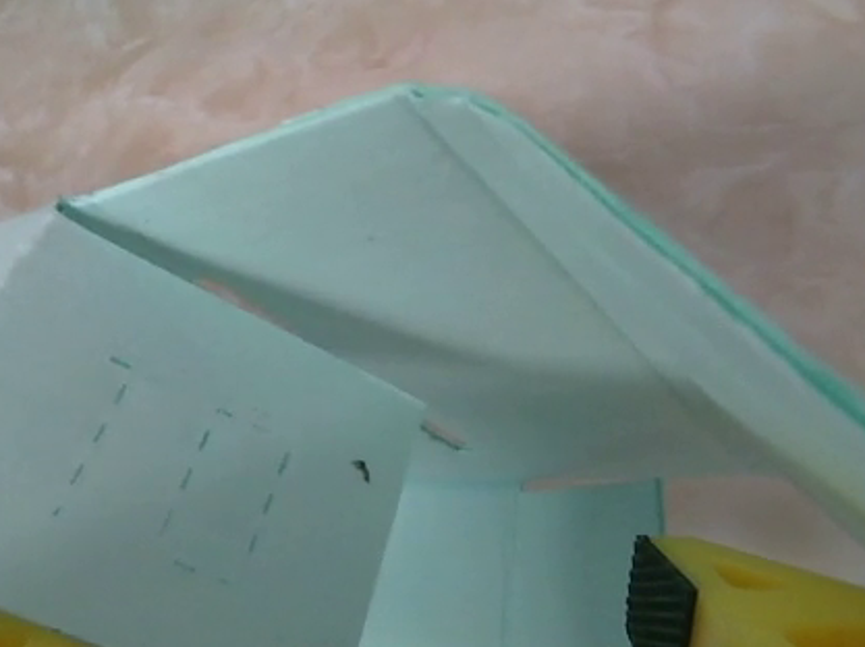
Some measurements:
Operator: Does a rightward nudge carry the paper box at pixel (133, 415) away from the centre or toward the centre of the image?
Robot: toward the centre
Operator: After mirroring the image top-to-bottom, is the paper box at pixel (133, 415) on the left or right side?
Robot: left
